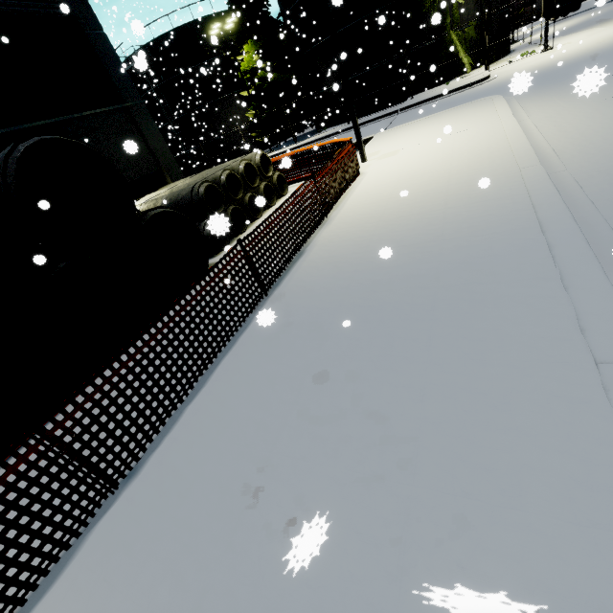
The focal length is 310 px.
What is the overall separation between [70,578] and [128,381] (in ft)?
5.33

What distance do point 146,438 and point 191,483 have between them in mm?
899

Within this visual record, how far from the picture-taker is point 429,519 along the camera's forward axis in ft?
6.61

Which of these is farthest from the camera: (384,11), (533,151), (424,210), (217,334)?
(384,11)

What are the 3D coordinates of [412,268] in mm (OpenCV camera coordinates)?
(1543, -552, 4469)

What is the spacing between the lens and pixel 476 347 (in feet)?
9.72

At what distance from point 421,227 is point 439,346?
2996 mm

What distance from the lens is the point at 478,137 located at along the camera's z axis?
8695 millimetres

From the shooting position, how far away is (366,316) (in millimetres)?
3953

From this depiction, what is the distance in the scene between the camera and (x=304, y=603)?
1.90 m

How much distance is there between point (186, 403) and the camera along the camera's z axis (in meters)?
3.84

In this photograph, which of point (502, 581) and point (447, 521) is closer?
point (502, 581)

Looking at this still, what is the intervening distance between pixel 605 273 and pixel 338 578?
3710 millimetres

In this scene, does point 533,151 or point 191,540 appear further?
point 533,151

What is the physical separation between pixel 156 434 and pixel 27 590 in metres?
1.45

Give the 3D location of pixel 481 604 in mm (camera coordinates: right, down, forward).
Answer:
(234, 399, 410)

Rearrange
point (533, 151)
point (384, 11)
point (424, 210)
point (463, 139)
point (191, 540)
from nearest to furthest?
point (191, 540) → point (424, 210) → point (533, 151) → point (463, 139) → point (384, 11)

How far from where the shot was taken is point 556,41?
21.3 m

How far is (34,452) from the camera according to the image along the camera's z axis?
8.47 ft

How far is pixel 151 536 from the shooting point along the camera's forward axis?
2.58m

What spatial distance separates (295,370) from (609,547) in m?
2.70

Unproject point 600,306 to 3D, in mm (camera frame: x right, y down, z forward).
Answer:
(2703, -4, 2822)

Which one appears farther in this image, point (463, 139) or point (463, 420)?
point (463, 139)
